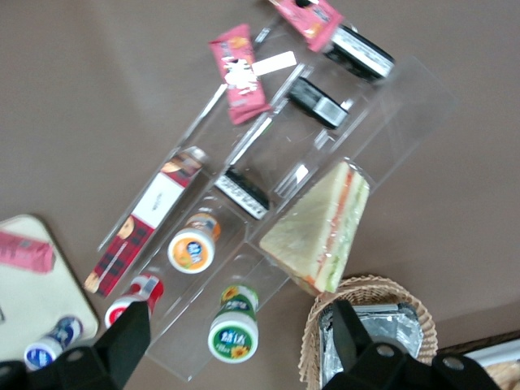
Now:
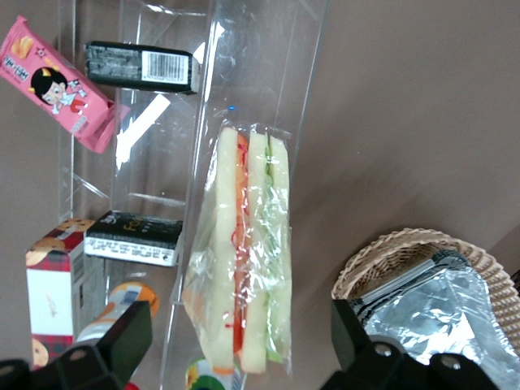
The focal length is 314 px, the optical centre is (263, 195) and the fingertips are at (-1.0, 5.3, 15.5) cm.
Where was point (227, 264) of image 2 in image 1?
[326, 232]
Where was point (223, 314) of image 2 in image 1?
[317, 255]
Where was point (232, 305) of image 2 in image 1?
[322, 253]
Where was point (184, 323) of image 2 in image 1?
[243, 258]
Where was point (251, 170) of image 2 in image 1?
[350, 192]
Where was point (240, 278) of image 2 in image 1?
[329, 242]
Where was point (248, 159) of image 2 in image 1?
[350, 186]
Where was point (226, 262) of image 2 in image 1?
[326, 231]
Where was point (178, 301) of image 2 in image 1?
[249, 242]
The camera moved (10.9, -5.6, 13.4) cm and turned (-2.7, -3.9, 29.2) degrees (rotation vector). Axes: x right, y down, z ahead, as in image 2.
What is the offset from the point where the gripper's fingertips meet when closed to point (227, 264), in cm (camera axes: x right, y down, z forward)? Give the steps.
In image 1: (326, 232)
Lens distortion: small
With the camera's turn undone = (326, 232) rotated by (2.7, 3.9, -29.2) degrees = (354, 177)
Shift in x = 354 − 227 = 127 px
Pixels from centre = 354 − 263 = 91 px
Depth = (focal length × move right − pixels from centre × move ahead) ÷ shift = (314 × 10.9 − 91 × 13.4) ÷ 127 = (3422.6 − 1219.4) ÷ 127 = 2203.2 ÷ 127 = 17.3 cm
Right of the camera = (x − centre x) × depth ÷ focal length = (227 − 263) × 17.3 ÷ 314 = -2.0 cm
Down from the camera = (y − centre y) × depth ÷ focal length = (264 − 195) × 17.3 ÷ 314 = 3.8 cm
Offset = (right, down, depth) − fingertips = (-2.0, 3.8, 17.3) − (-1.0, 5.3, 15.5) = (-1.0, -1.5, 1.8) cm
Would the fingertips close on that exact spot? no
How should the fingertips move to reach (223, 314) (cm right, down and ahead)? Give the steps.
In image 1: (317, 255)
Lens distortion: small
With the camera's turn undone = (317, 255) rotated by (2.7, 3.9, -29.2) degrees = (357, 202)
Shift in x = 357 − 223 = 134 px
Pixels from centre = 357 − 263 = 94 px
Depth = (focal length × move right − pixels from centre × move ahead) ÷ shift = (314 × 10.9 − 94 × 13.4) ÷ 134 = (3422.6 − 1259.6) ÷ 134 = 2163 ÷ 134 = 16.1 cm
Right of the camera = (x − centre x) × depth ÷ focal length = (223 − 263) × 16.1 ÷ 314 = -2.1 cm
Down from the camera = (y − centre y) × depth ÷ focal length = (314 − 195) × 16.1 ÷ 314 = 6.1 cm
Offset = (right, down, depth) − fingertips = (-2.1, 6.1, 16.1) − (-1.0, 5.3, 15.5) = (-1.1, 0.8, 0.6) cm
Would the fingertips close on that exact spot? yes
